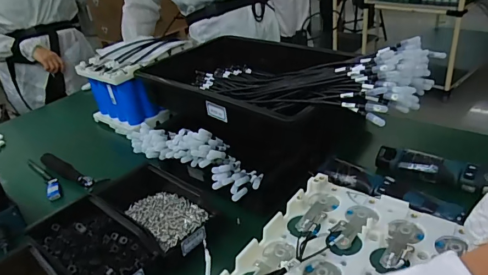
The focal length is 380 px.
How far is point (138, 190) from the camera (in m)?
0.552
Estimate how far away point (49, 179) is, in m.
0.764
